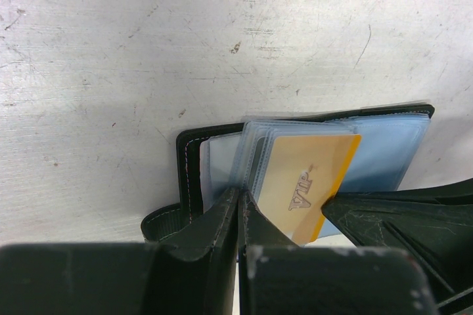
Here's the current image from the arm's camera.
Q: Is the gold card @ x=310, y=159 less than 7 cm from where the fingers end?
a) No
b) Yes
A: b
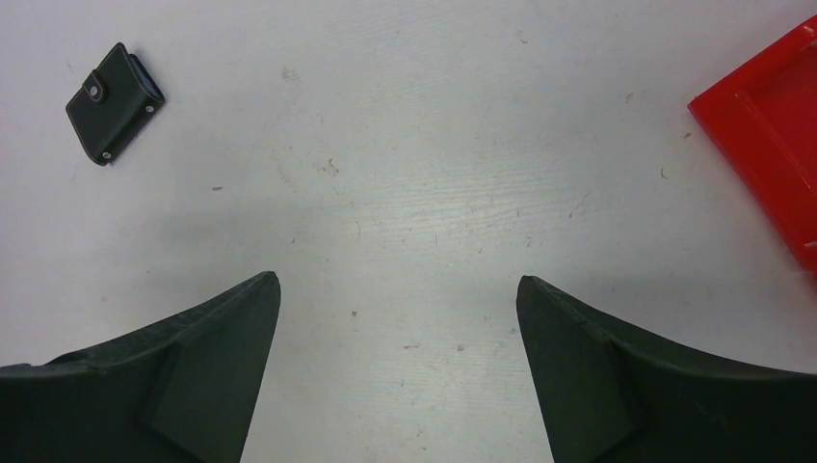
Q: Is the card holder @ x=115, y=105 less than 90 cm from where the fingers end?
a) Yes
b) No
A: a
